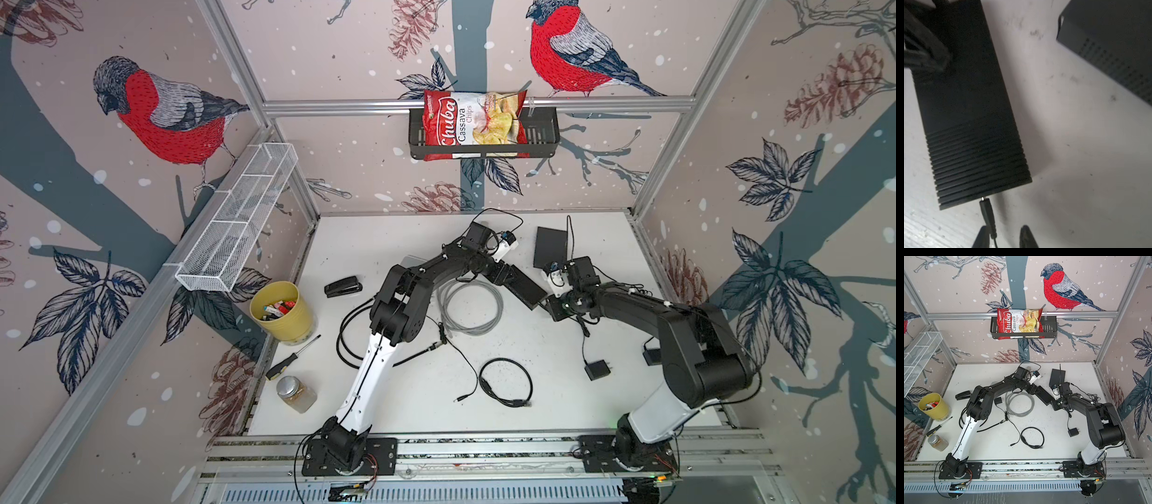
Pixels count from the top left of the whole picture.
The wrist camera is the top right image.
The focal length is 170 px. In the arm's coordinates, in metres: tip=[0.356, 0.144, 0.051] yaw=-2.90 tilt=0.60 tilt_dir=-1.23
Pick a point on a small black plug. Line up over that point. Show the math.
Small black plug: at (986, 211)
Spot straight below the gripper: (1006, 212)
Error right in the image ≈ -0.013 m
Error up in the image ≈ 0.006 m
Image right, in the arm's axes = (cos(yaw), sin(yaw)) = (cos(-2.90), sin(-2.90)) = (-0.971, -0.239)
Image up, in the arm's axes = (-sin(yaw), cos(yaw)) = (0.239, -0.971)
Move = error right × image right + error up × image up = -0.013 × (-0.971, -0.239) + 0.006 × (0.239, -0.971) = (0.014, -0.003) m
Target = tip + move = (0.356, 0.144) + (0.014, -0.003) = (0.370, 0.141) m
Distance to move = √(0.014² + (-0.003)²) = 0.014 m
Lined up before moving (within 0.02 m)? 0.014 < 0.02, so yes
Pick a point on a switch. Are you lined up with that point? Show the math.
Switch: at (974, 122)
Spot straight below the gripper: (1006, 212)
Error right in the image ≈ -0.020 m
Error up in the image ≈ 0.065 m
Image right, in the arm's axes = (cos(yaw), sin(yaw)) = (cos(-2.90), sin(-2.90)) = (-0.971, -0.239)
Image up, in the arm's axes = (-sin(yaw), cos(yaw)) = (0.239, -0.971)
Move = error right × image right + error up × image up = -0.020 × (-0.971, -0.239) + 0.065 × (0.239, -0.971) = (0.035, -0.058) m
Target = tip + move = (0.356, 0.144) + (0.035, -0.058) = (0.391, 0.086) m
Distance to move = √(0.035² + (-0.058)²) = 0.068 m
Lined up (within 0.02 m)? 0.068 ≥ 0.02, so no
